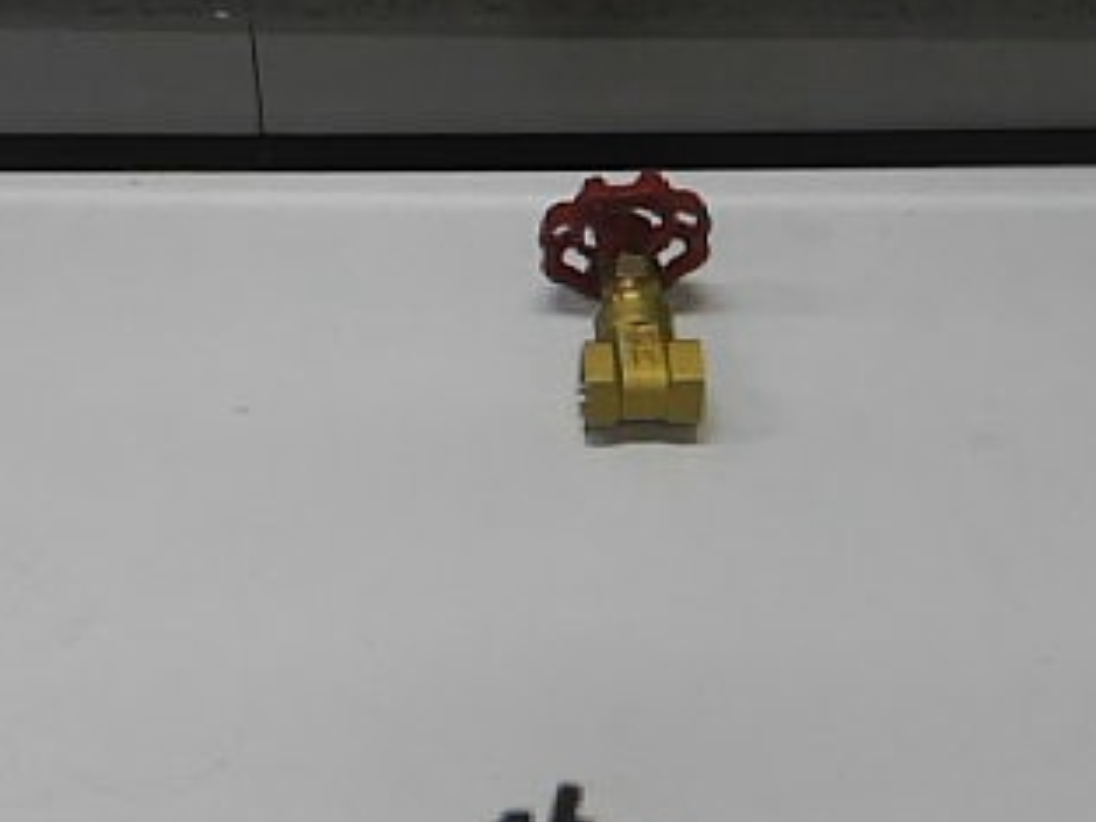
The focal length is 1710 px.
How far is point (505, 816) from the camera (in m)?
0.40
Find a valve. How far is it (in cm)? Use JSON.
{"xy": [618, 246], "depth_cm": 50.7}
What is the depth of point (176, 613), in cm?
44.3
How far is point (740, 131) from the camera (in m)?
0.58
